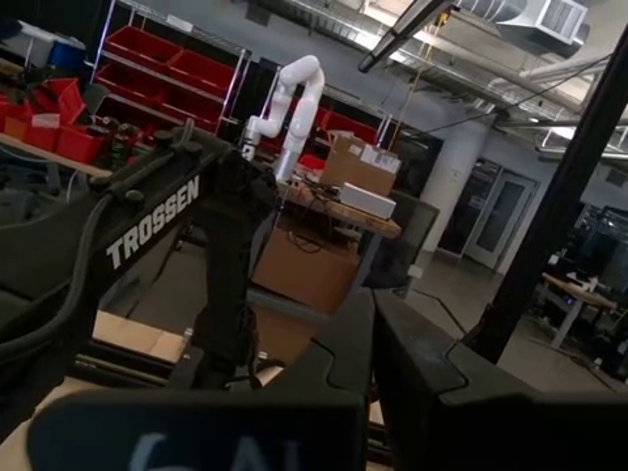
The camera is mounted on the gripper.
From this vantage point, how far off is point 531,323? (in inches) Close to 216.7 in.
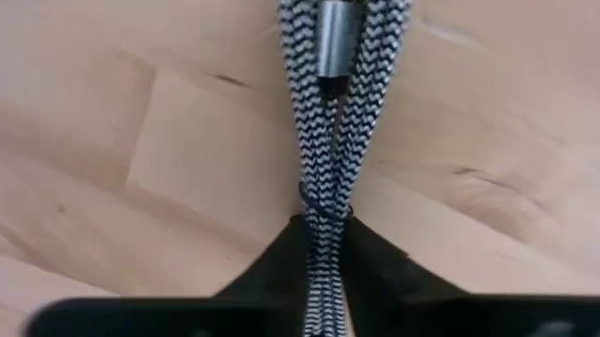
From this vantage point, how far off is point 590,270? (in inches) Close to 4.2 in.
